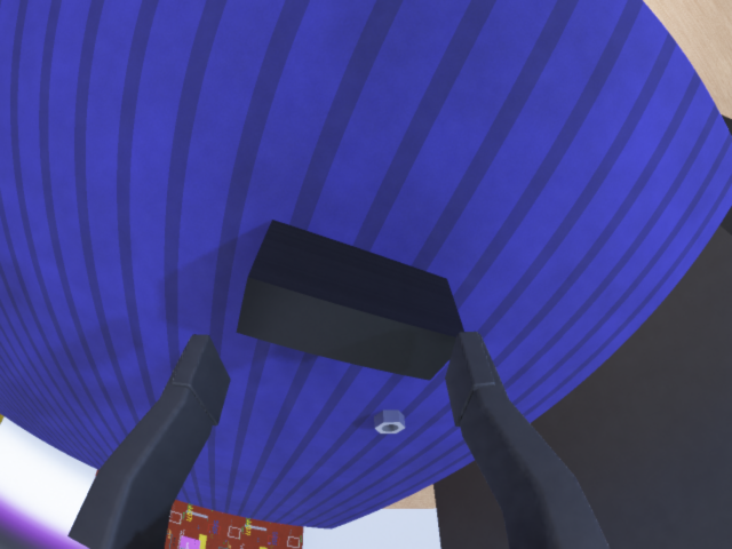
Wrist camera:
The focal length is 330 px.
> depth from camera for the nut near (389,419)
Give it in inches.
approx. 8.4 in
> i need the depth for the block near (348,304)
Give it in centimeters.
approx. 10.6 cm
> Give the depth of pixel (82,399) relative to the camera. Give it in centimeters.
approx. 23.7 cm
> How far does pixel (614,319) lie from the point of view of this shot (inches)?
approx. 6.8 in
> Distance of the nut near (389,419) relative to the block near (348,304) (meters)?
approx. 0.141 m
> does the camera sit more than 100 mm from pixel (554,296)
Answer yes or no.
yes
